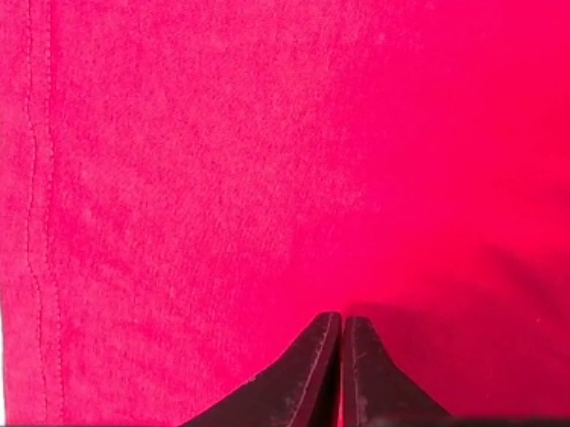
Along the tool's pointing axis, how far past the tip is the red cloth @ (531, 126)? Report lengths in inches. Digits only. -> 1.0
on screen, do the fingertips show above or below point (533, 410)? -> above
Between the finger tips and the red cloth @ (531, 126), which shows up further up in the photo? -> the red cloth @ (531, 126)
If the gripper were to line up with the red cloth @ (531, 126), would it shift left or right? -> right
